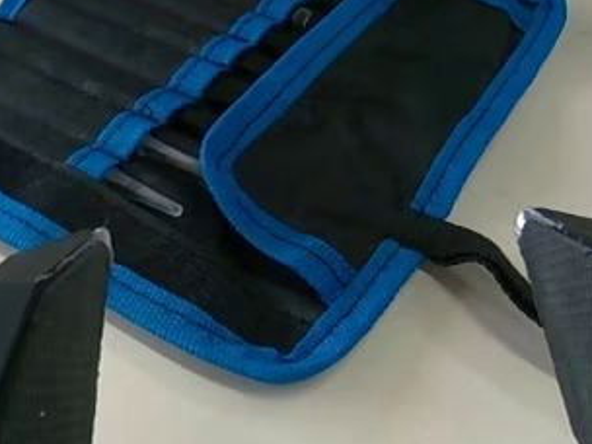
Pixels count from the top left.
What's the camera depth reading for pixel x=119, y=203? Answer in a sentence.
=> The depth is 20.1 centimeters.
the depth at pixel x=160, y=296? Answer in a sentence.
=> It's about 18.5 centimeters away.
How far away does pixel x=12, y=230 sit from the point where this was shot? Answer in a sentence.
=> I'd say 19.2 centimeters.
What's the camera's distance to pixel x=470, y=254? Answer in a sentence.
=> The depth is 20.4 centimeters.
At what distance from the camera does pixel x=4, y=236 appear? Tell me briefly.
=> Estimated at 19.1 centimeters.
